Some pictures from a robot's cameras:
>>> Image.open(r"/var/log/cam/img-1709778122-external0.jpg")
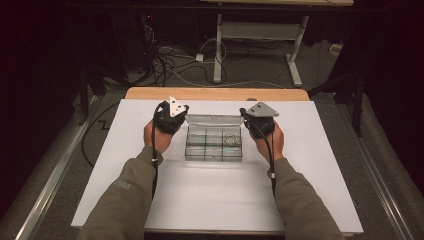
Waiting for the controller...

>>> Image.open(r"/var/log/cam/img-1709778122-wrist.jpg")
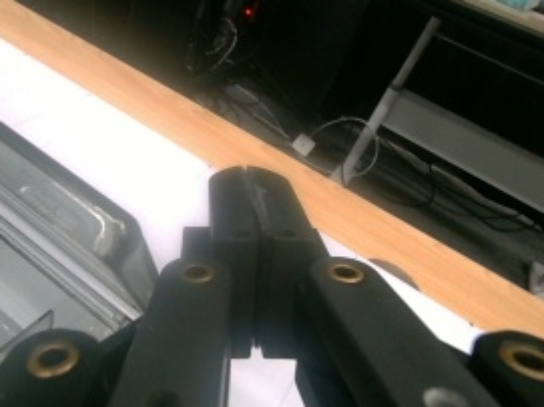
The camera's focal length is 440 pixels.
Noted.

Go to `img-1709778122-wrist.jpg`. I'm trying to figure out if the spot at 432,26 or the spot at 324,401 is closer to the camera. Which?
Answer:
The spot at 324,401.
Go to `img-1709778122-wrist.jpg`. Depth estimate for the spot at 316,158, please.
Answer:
~170 centimeters.
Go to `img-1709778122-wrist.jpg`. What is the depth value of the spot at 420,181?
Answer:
~187 centimeters.
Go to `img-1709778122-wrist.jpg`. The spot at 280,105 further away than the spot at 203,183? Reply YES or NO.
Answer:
YES.
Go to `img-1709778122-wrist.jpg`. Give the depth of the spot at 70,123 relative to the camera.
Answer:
~30 centimeters.
